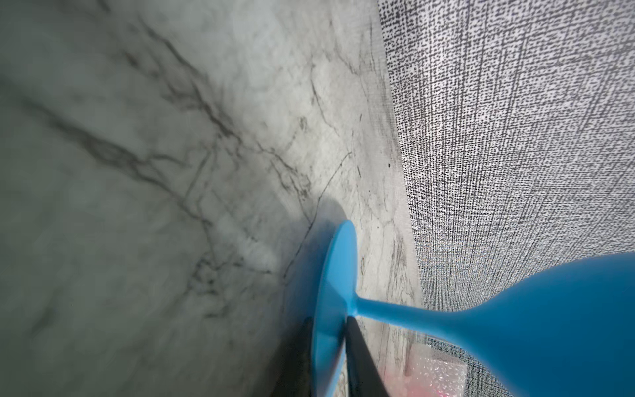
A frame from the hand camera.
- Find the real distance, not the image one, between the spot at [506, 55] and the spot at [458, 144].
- 9.7 centimetres
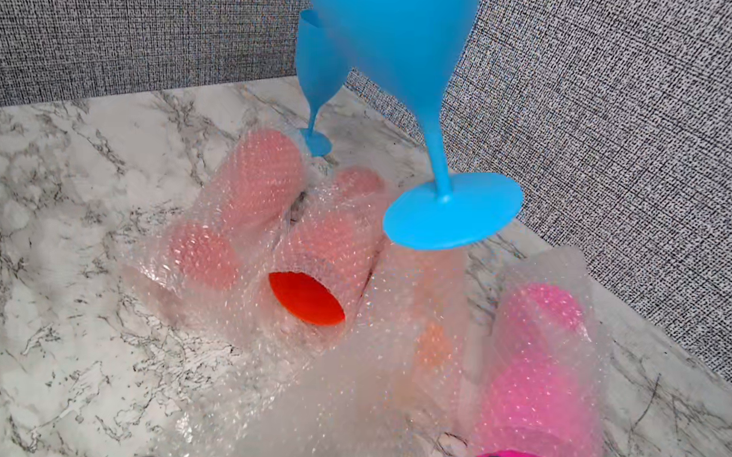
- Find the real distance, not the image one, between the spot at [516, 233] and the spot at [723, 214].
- 22.4 centimetres
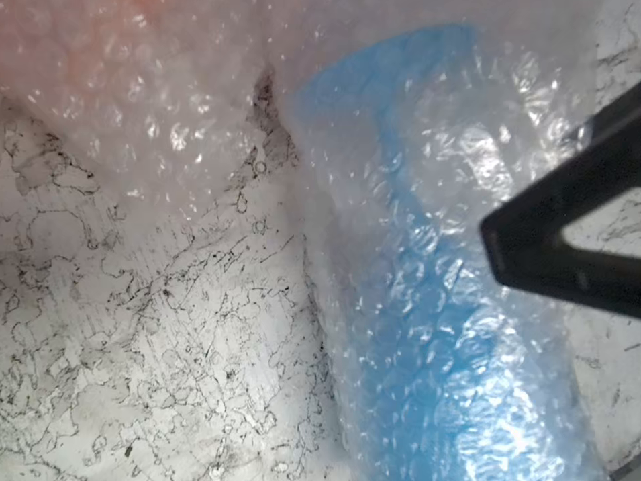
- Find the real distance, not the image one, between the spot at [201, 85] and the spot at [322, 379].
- 14.4 centimetres
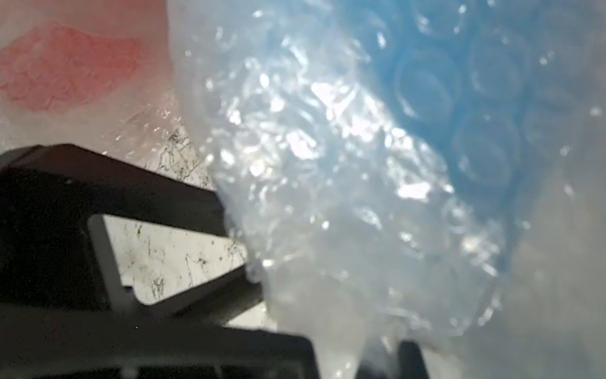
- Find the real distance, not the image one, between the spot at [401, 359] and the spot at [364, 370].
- 0.6 centimetres
